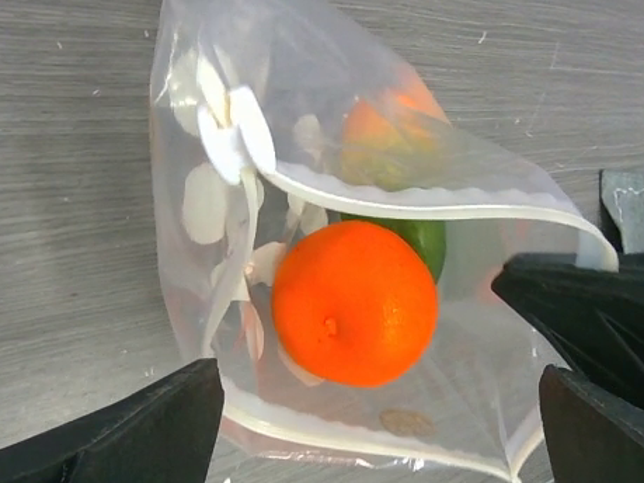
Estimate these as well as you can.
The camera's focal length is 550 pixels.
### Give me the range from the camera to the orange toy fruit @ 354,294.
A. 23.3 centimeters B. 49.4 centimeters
A

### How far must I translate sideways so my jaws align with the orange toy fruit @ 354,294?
1.2 centimeters to the left

